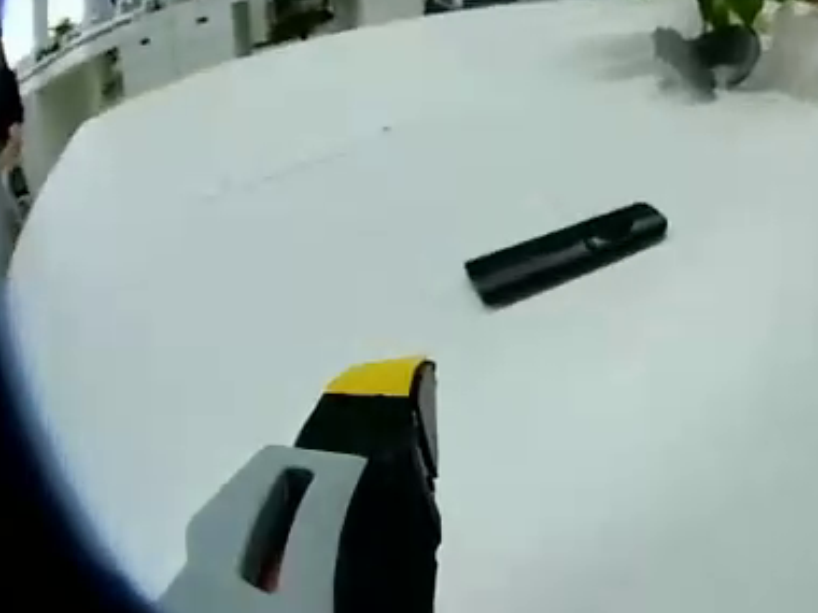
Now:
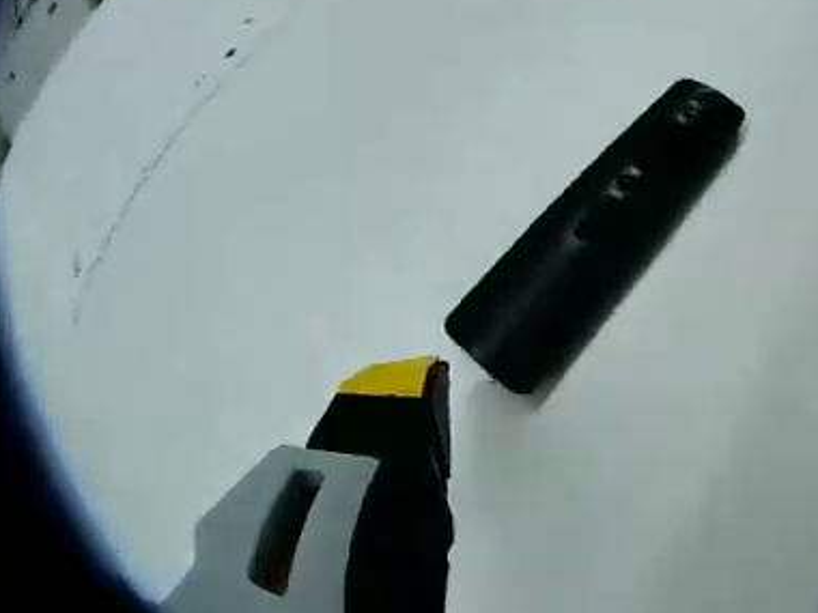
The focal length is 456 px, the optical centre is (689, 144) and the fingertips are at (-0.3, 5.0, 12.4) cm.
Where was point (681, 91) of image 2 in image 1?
[639, 207]
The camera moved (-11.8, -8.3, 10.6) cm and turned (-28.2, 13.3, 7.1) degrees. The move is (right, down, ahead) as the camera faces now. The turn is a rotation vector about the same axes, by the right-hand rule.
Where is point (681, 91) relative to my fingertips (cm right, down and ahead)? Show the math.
Same point in image 1: (639, 207)
Lens distortion: small
Without the rotation = (639, 207) rotated by (28.2, -13.3, -7.1) degrees = (513, -14)
Parallax in x = 513 − 681 = -168 px
Pixels from centre = 513 − 689 = -176 px
Depth = (focal length × move right − pixels from centre × move ahead) ÷ parallax = (456 × (-11.8) − (-176) × 10.6) ÷ (-168) = (-5380.8 − (-1865.6)) ÷ (-168) = -3515.2 ÷ (-168) = 20.9 cm
Right of the camera = (x − centre x) × depth ÷ focal length = (681 − 689) × 20.9 ÷ 456 = -0.4 cm
Down from the camera = (y − centre y) × depth ÷ focal length = (91 − 144) × 20.9 ÷ 456 = -2.4 cm
From the fingertips = (right, down, depth) − fingertips = (-0.4, -2.4, 20.9) − (-0.3, 5.0, 12.4) = (-0.1, -7.4, 8.5) cm
If I closed now, would that point be between the fingertips? no
